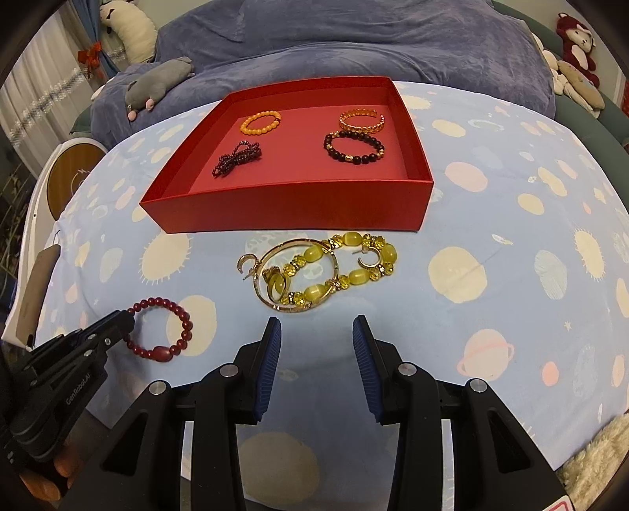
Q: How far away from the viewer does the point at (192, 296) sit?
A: Roughly 0.18 m.
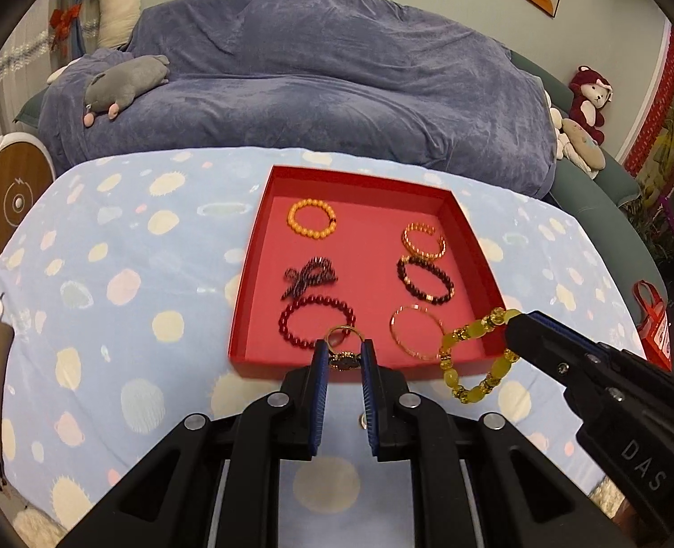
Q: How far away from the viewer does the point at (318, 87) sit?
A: Roughly 0.83 m.
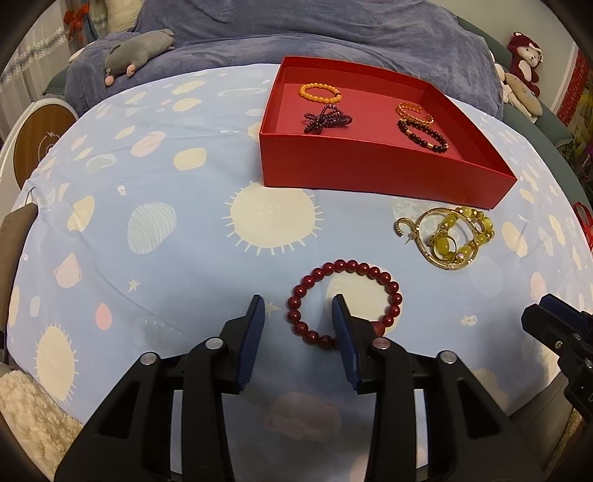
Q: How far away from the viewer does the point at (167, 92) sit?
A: Roughly 0.30 m.
